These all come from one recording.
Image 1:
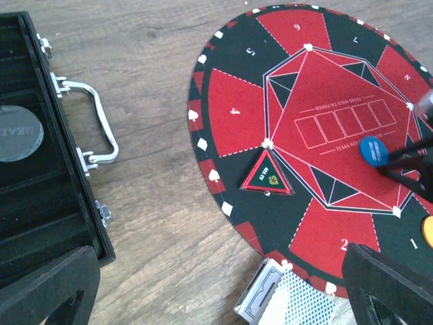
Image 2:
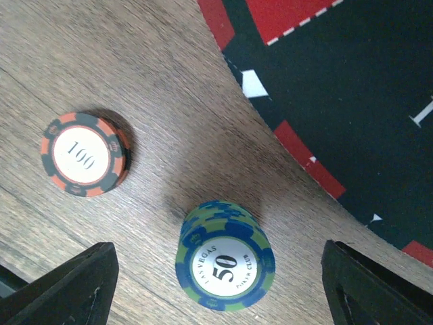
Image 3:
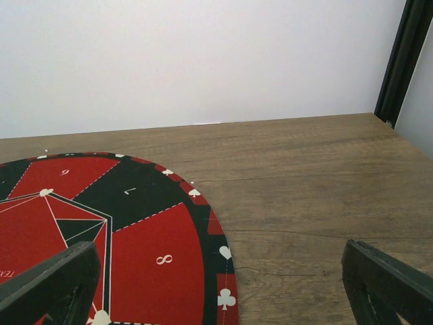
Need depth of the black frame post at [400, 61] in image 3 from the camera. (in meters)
0.422 meters
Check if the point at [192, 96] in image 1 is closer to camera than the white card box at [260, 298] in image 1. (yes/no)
No
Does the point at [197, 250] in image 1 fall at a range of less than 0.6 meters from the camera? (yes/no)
Yes
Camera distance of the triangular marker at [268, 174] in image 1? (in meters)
0.332 meters
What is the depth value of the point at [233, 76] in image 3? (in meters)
0.451 meters
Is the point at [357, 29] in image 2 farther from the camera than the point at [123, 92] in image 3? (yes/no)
No
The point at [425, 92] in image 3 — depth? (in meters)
0.397 meters
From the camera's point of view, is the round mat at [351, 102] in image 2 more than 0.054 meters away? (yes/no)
Yes
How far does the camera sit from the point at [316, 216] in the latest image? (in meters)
0.265 meters
